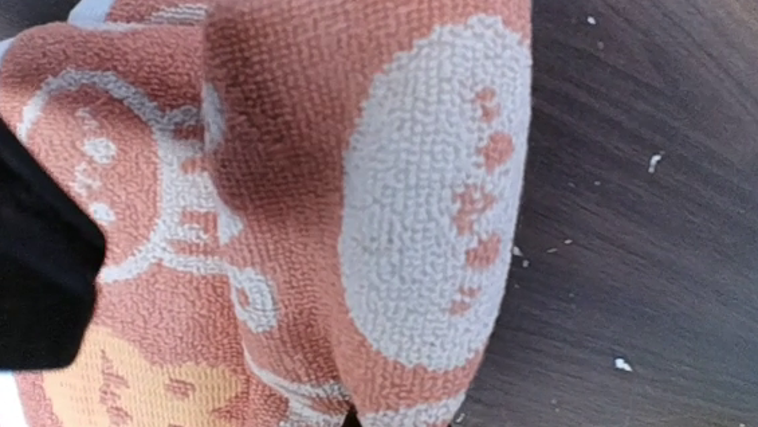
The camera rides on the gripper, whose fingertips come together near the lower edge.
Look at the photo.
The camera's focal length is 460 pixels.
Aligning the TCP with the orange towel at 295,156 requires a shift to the left.
